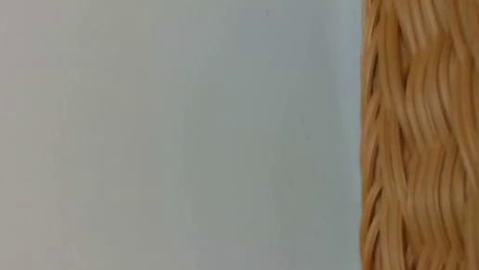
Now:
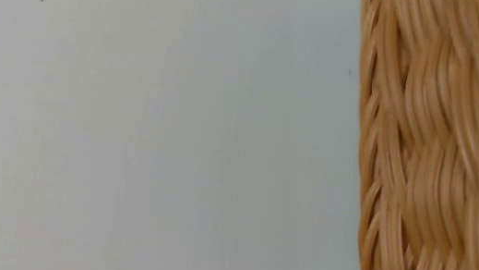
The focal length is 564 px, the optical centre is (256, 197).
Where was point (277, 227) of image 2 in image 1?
out of view
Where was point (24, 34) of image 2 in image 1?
out of view
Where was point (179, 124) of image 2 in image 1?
out of view
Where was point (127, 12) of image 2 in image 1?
out of view
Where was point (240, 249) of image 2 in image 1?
out of view
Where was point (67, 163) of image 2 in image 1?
out of view
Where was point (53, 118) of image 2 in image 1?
out of view
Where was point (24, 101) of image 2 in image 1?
out of view
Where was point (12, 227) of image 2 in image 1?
out of view
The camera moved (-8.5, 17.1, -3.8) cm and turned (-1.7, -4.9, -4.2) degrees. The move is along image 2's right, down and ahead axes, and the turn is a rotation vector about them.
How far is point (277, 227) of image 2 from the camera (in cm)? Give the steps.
Same point in image 1: out of view, so can't triangulate
Estimated depth ≈ 27.5 cm
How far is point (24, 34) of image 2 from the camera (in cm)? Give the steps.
Same point in image 1: out of view, so can't triangulate
Estimated depth ≈ 23.3 cm
